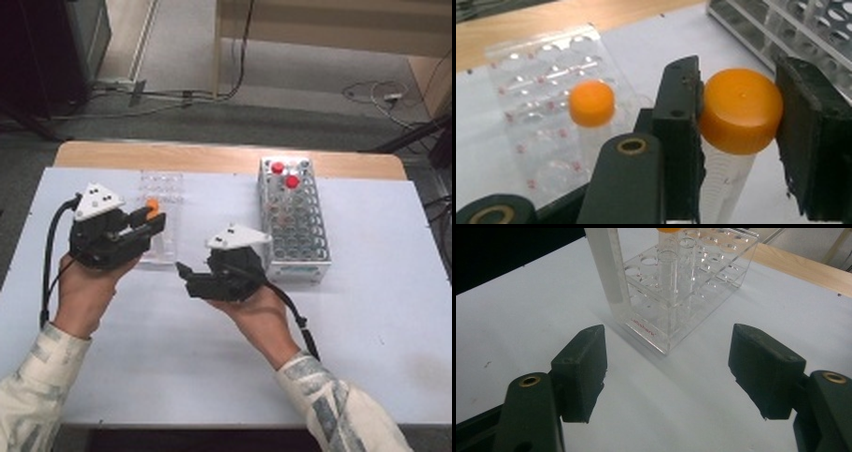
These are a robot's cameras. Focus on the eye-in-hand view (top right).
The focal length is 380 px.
Question: From where this photo was taken, how far away is the spot at pixel x=808, y=186? Roughly is fine. Tell me briefly.
Answer: 80 mm, roughly.

Question: Tell me the distance between the spot at pixel x=799, y=152 and the spot at pixel x=747, y=197. Roughly is fine. Tell me briefly.
Answer: About 206 mm, straight-line.

Question: How far into the scene is the spot at pixel x=534, y=147, counting from the camera? Roughly is fine. Tell me briefly.
Answer: I'd estimate 222 mm.

Question: Which has the larger depth value, the spot at pixel x=589, y=100 or the spot at pixel x=799, y=152? Tell me briefly.
Answer: The more distant is the spot at pixel x=589, y=100.

